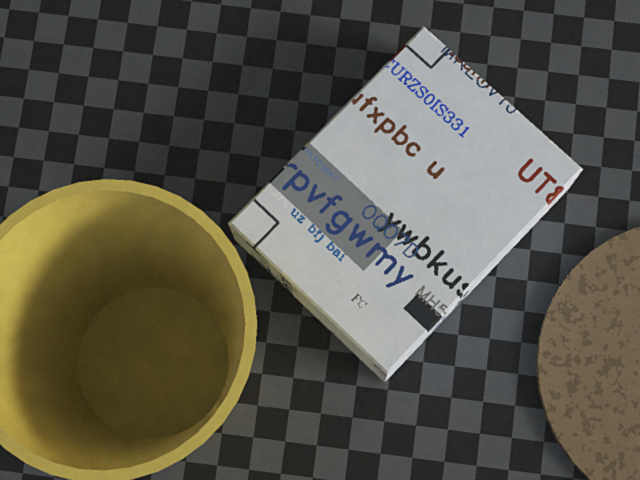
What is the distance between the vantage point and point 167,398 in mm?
427

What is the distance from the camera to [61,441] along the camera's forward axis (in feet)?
1.201

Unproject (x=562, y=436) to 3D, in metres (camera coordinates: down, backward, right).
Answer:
(0.062, -0.422, 0.076)

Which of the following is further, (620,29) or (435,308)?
(620,29)

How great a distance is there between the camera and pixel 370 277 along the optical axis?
40.8 cm

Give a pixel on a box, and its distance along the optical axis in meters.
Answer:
(404,202), 0.412 meters

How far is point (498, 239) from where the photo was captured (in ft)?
1.343

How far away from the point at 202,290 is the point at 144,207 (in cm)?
6.1

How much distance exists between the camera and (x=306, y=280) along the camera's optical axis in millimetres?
408

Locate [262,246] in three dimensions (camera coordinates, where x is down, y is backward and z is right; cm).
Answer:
(0.2, -41.0, -1.8)

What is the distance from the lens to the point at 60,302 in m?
0.402

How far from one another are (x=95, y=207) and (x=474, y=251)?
0.119 metres

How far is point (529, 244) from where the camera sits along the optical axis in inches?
17.25

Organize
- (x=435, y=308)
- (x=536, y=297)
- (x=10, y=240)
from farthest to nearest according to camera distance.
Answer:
(x=536, y=297) > (x=435, y=308) > (x=10, y=240)

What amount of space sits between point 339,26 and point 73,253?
0.422ft

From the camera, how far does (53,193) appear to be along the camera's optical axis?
0.348m

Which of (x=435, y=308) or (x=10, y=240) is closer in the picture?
(x=10, y=240)

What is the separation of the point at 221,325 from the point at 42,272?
68mm
